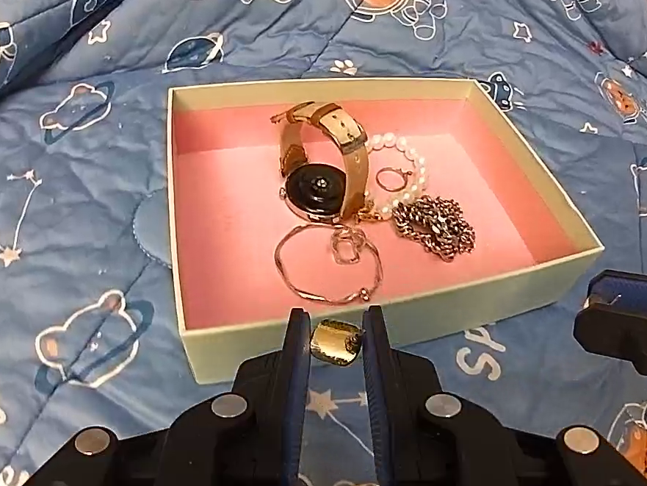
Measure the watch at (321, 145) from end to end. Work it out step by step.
Actual span ≈ 6.5 cm
Edge pixels: (315, 102), (332, 222)
Apparent span = √((332 − 315)² + (222 − 102)²) = 121 px
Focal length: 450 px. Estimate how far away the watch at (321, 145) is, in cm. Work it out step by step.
Distance = focal length × actual span / apparent span = 450 × 6.5 / 121 = 24.2 cm
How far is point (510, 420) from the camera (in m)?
0.180
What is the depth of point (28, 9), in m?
0.231
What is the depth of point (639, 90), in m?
0.436
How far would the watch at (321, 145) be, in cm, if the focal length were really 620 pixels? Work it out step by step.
Distance = focal length × actual span / apparent span = 620 × 6.5 / 121 = 33.3 cm
